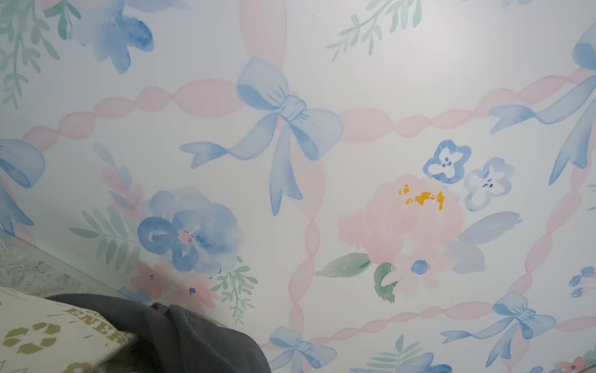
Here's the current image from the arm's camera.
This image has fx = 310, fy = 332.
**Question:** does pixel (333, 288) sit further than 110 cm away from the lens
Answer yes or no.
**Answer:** no

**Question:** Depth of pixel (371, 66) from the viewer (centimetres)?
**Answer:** 39.3 cm.

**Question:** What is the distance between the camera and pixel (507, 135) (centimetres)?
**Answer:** Looks like 44.6 cm.

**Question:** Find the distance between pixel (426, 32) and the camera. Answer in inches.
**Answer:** Estimated at 15.2 in.

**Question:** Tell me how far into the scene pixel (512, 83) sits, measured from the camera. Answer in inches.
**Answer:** The depth is 16.5 in.

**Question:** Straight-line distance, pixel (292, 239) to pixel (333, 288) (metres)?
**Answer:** Close to 0.120 m.

